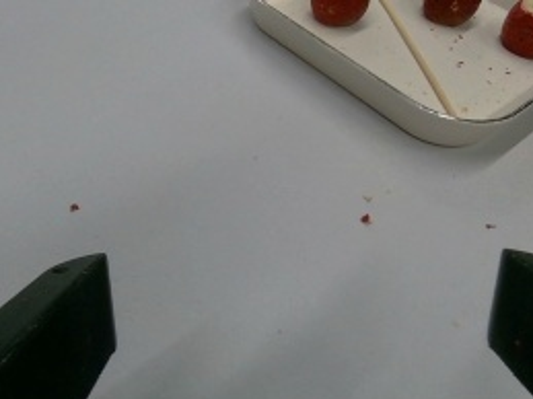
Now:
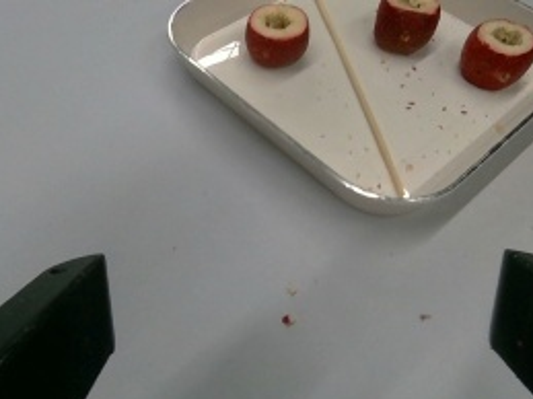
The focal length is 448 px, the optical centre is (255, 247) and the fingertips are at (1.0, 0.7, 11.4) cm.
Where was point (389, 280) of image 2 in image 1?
[455, 197]
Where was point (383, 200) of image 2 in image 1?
[449, 120]
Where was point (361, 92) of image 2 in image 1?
[415, 49]
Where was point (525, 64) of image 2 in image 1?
out of view
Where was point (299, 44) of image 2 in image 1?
[360, 4]
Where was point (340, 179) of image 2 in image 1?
[407, 100]
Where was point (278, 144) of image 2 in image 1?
[347, 81]
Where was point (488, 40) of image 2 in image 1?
[531, 10]
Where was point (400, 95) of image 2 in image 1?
[450, 56]
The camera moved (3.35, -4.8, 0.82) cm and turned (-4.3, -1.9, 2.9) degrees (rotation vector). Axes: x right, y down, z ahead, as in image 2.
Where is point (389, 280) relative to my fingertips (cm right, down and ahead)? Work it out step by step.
Same point in image 1: (455, 197)
Lens distortion: small
With the camera's turn undone = (455, 197) rotated by (4.3, 1.9, -2.9) degrees = (472, 151)
Disparity in y = 151 - 280 = -129 px
Pixels from centre = 151 - 247 = -96 px
Depth = (focal length · move down - pixels from centre · move ahead) / disparity = (448 · (-4.8) - (-96) · 0.82) / (-129) = (-2150.4 - (-78.72)) / (-129) = -2071.68 / (-129) = 16.1 cm
Right of the camera = (x - centre x) · depth / focal length = (389 - 255) · 16.1 / 448 = 4.8 cm
Down from the camera = (y - centre y) · depth / focal length = (280 - 247) · 16.1 / 448 = 1.2 cm
From the fingertips = (right, down, depth) - fingertips = (4.8, 1.2, 16.1) - (1.0, 0.7, 11.4) = (3.8, 0.5, 4.7) cm
Between the fingers? no
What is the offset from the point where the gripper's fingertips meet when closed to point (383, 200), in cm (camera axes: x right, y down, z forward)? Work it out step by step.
Same point in image 1: (449, 120)
Lens distortion: small
With the camera's turn undone = (449, 120) rotated by (4.3, 1.9, -2.9) degrees = (464, 70)
Disparity in y = 70 - 200 = -130 px
Pixels from centre = 70 - 247 = -177 px
Depth = (focal length · move down - pixels from centre · move ahead) / disparity = (448 · (-4.8) - (-177) · 0.82) / (-130) = (-2150.4 - (-145.14)) / (-130) = -2005.26 / (-130) = 15.4 cm
Right of the camera = (x - centre x) · depth / focal length = (383 - 255) · 15.4 / 448 = 4.4 cm
Down from the camera = (y - centre y) · depth / focal length = (200 - 247) · 15.4 / 448 = -1.6 cm
From the fingertips = (right, down, depth) - fingertips = (4.4, -1.6, 15.4) - (1.0, 0.7, 11.4) = (3.4, -2.3, 4.0) cm
Between the fingers? no
